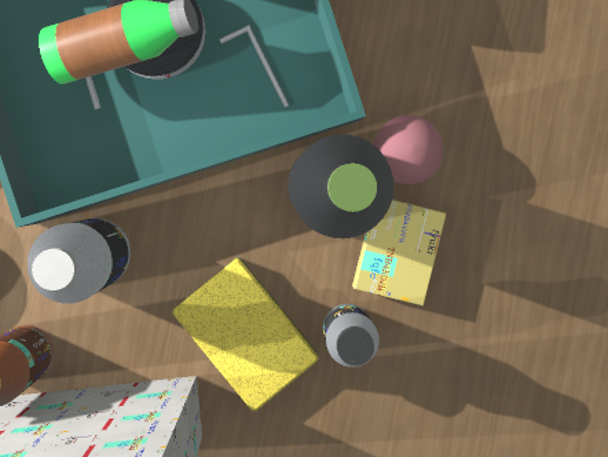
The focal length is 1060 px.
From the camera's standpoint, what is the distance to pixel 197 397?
37.51 inches

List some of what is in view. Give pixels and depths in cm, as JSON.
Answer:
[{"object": "bottle", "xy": [350, 335], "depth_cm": 85.4}]

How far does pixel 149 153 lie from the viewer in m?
0.950

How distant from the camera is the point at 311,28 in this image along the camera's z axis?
94.8 cm

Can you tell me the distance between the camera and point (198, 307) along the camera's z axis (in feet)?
3.067

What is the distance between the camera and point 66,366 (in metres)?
0.960

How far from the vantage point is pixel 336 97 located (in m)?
0.951

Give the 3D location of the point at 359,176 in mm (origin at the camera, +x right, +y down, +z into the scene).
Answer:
(35, -32, 657)

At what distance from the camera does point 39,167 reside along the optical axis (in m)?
0.948

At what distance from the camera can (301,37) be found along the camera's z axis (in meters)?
0.948
